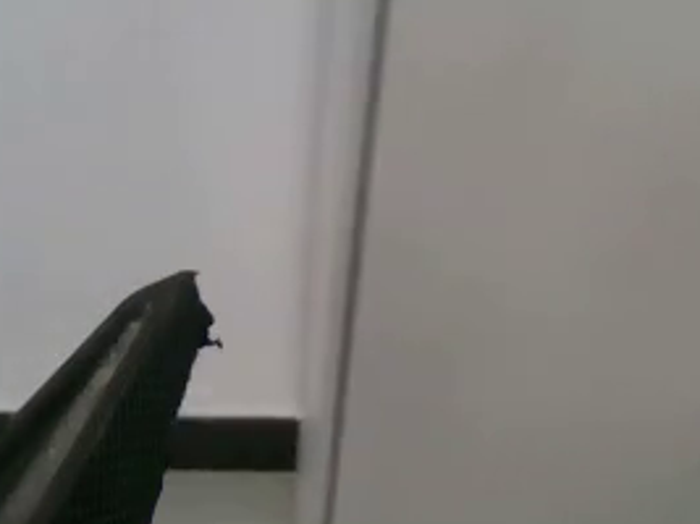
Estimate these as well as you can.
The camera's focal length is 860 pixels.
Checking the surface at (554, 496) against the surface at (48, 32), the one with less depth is the surface at (554, 496).
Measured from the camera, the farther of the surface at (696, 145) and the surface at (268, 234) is the surface at (268, 234).
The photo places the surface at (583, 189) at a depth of 38.1 cm.
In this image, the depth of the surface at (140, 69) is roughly 60.1 cm.
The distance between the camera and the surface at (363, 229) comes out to 38.4 cm.
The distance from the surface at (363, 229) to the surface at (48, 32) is 31.3 cm.
